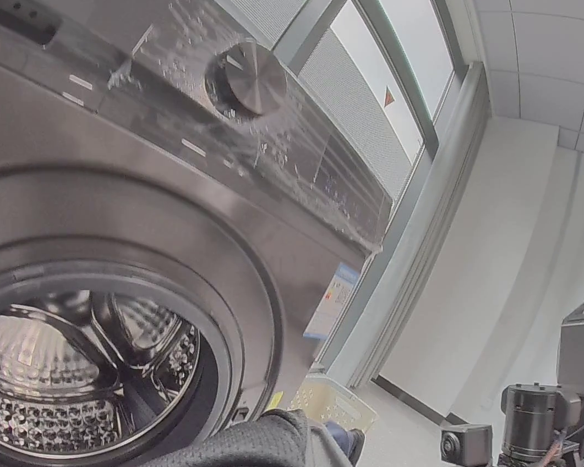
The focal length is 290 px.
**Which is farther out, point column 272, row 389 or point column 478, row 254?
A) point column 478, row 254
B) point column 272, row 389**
A)

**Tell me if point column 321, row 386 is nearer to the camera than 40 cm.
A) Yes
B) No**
B)

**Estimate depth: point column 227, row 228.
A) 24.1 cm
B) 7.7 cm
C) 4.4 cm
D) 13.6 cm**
A)

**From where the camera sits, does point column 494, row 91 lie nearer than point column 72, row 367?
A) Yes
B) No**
B)

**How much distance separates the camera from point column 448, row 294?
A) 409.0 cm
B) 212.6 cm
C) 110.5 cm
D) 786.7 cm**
B)

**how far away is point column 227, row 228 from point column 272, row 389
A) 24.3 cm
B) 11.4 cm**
A)

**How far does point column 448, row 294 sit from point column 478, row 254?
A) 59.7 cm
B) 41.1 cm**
B)

